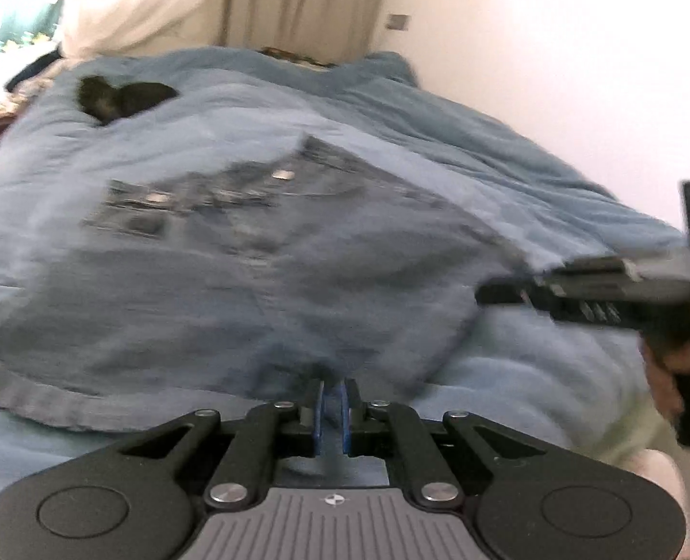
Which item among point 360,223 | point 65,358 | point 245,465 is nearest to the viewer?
point 245,465

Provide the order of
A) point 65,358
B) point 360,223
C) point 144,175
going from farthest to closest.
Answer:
point 144,175, point 360,223, point 65,358

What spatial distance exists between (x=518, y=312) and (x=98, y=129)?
0.994 m

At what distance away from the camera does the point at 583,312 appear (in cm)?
17.8

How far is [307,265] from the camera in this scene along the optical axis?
326mm

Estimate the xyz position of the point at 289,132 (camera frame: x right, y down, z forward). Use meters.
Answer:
(-0.102, -0.275, 0.617)

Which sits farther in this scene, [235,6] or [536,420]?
[235,6]

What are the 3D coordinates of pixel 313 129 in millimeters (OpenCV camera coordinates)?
(-59, -289, 637)

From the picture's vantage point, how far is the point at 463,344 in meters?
0.294

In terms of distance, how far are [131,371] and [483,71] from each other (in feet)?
4.544

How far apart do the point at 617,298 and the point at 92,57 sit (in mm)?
1855

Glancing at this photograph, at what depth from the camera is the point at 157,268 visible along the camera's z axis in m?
0.307

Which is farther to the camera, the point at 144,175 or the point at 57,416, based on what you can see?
the point at 144,175

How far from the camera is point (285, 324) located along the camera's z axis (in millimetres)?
275

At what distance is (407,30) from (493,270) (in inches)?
61.50

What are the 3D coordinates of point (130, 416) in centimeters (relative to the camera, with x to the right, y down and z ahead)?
(-14.4, 9.0, 19.3)

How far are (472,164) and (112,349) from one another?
889 millimetres

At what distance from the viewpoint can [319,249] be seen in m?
0.344

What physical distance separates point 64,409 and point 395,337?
26.5 cm

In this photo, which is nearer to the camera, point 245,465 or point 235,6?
point 245,465

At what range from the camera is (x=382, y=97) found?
1.190 meters

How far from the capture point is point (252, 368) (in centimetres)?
24.3

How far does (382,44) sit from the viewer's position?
60.26 inches
